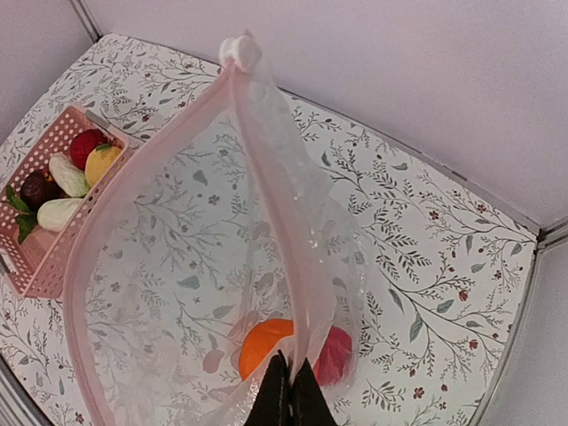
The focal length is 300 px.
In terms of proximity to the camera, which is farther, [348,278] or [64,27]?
[64,27]

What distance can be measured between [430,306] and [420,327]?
3.2 cm

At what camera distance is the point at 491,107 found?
0.316m

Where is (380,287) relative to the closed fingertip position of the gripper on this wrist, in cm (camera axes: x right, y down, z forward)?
(12.5, 5.0, 28.8)

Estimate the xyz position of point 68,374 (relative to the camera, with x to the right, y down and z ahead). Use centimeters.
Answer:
(-33.6, 25.3, 33.8)

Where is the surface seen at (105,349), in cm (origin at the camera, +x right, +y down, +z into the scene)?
(-26.1, 20.0, 35.2)

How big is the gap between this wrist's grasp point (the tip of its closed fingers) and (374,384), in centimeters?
31.6

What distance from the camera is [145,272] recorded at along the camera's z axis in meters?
0.390

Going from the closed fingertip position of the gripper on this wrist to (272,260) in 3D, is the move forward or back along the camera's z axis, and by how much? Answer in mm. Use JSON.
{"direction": "forward", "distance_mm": 290}

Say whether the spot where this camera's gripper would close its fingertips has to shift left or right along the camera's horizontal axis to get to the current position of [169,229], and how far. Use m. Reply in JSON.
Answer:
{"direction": "left", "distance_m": 0.165}

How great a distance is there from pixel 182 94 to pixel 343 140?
12.30 inches

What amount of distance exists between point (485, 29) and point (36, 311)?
752 mm

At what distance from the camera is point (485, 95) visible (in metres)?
0.307

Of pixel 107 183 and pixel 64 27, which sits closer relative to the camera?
pixel 107 183

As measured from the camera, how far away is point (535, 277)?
387 millimetres

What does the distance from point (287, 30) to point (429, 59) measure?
21.3 centimetres

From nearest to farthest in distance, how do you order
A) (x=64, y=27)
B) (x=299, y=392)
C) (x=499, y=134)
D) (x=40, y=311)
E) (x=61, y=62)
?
(x=299, y=392) → (x=499, y=134) → (x=40, y=311) → (x=64, y=27) → (x=61, y=62)

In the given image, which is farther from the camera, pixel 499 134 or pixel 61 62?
pixel 61 62

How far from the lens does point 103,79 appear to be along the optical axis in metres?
0.562

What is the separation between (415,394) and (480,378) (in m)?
0.106

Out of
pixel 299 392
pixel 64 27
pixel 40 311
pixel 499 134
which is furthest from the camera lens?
pixel 64 27

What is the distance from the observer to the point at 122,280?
38.6 cm

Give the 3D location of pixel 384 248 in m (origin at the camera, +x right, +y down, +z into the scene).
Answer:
(0.137, 0.051, 0.401)

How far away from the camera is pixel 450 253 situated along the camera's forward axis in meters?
0.394

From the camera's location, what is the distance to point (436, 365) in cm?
33.7

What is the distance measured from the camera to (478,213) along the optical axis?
0.414 metres

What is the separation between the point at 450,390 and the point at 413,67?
0.440 m
